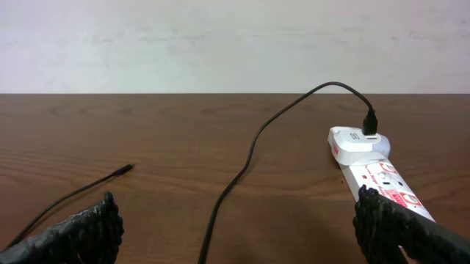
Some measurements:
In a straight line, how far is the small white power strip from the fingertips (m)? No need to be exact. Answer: Approximately 0.28 metres.
